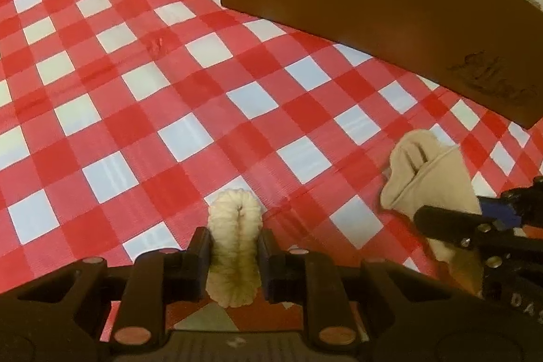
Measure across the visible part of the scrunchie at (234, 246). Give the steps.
Physical size ≈ 5.6 cm
Edge pixels: (231, 307), (237, 188)
Apparent size = sqrt((237 - 231)^2 + (307 - 188)^2) = 119 px
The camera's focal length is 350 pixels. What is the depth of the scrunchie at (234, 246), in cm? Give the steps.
Distance from the camera = focal length * physical size / apparent size = 350 * 5.6 / 119 = 16.5 cm
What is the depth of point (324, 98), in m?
0.247
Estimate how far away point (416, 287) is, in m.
0.078
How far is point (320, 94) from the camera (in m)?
0.249
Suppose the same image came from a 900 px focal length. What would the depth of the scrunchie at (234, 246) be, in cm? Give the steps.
Distance from the camera = focal length * physical size / apparent size = 900 * 5.6 / 119 = 42.4 cm
